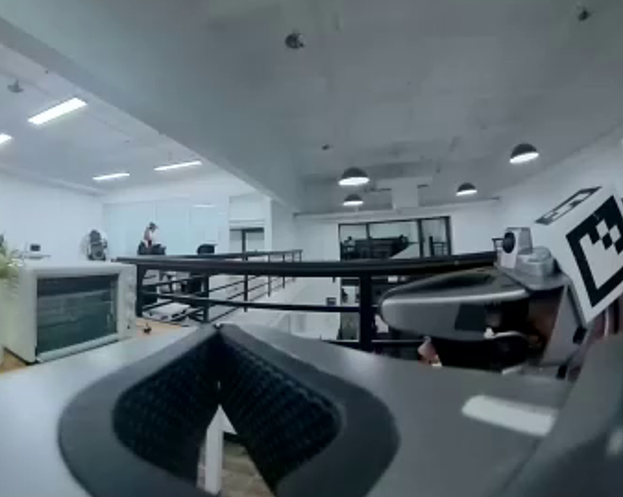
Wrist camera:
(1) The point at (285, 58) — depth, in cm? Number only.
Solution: 303.9
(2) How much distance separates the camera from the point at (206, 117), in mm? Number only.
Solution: 2505
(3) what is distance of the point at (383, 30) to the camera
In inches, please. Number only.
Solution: 109.0
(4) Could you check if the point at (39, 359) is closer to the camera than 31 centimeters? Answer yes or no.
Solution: No.
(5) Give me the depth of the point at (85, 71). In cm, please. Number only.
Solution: 106.5
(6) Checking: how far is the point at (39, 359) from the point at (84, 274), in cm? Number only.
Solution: 27.3
